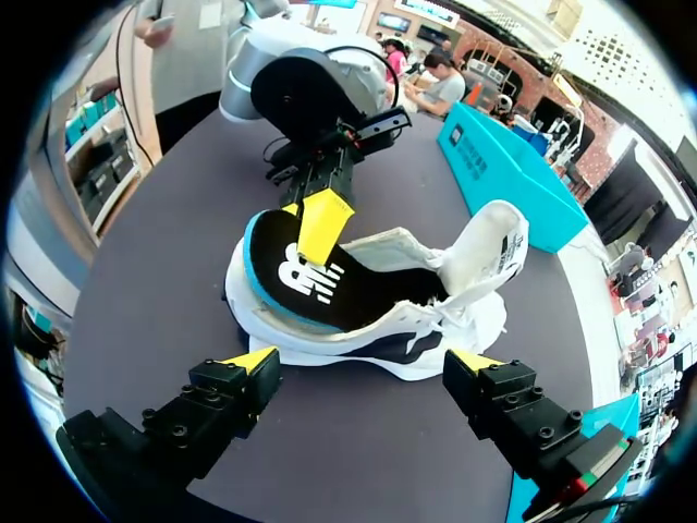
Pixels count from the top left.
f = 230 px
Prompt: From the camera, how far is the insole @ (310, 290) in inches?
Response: 4.7 inches

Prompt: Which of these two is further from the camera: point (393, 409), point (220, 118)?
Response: point (220, 118)

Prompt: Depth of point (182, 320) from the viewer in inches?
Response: 7.2 inches

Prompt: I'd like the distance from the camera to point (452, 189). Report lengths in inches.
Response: 17.2 inches

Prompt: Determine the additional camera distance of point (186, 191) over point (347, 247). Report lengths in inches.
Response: 3.7 inches

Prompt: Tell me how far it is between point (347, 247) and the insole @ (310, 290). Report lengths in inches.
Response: 2.5 inches

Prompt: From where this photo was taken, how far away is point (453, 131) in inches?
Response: 18.7 inches

